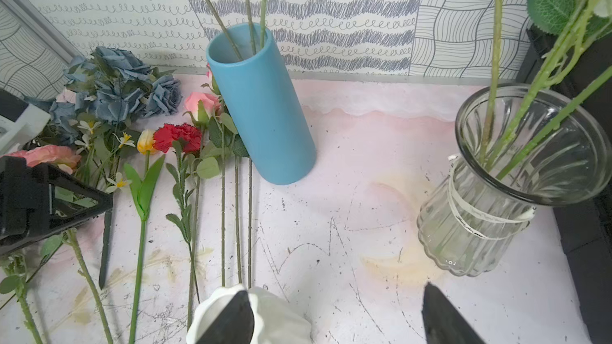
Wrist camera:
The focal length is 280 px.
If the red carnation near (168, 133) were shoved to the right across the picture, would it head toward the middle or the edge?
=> the middle
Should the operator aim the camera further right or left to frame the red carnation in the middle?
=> left
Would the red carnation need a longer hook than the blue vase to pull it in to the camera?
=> yes
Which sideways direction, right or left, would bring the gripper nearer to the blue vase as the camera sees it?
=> left
